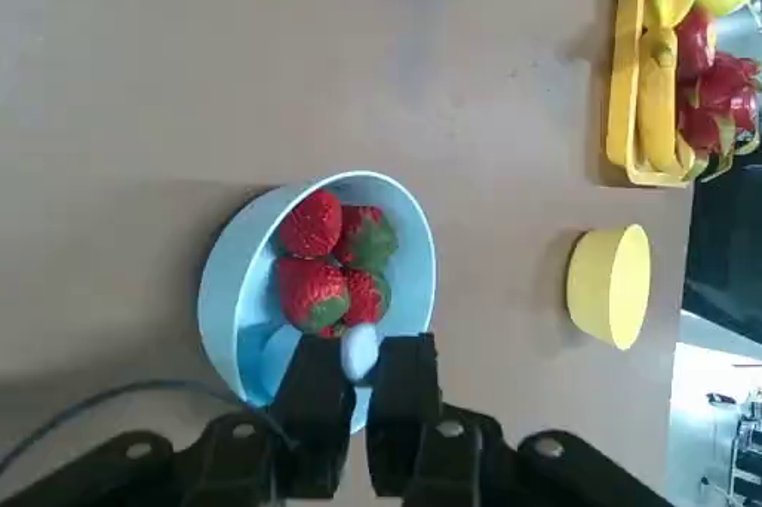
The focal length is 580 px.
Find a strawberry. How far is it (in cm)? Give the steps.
Position in the image: (312, 229)
Edges: (289, 252), (338, 203)
Span in pixels = √((338 − 289)² + (252 − 203)²) = 69 px
Real span ≈ 3.1 cm
Distance = focal length × real span / span in pixels = 580 × 3.1 / 69 = 26.1 cm
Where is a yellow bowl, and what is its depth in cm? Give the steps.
Position in the image: (611, 261)
Edges: (608, 229), (608, 343)
Span in pixels = 343 − 229 = 114 px
Real span ≈ 10.3 cm
Distance = focal length × real span / span in pixels = 580 × 10.3 / 114 = 52.4 cm
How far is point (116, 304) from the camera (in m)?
0.218
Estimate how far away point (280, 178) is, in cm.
27.4
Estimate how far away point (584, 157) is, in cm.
55.4
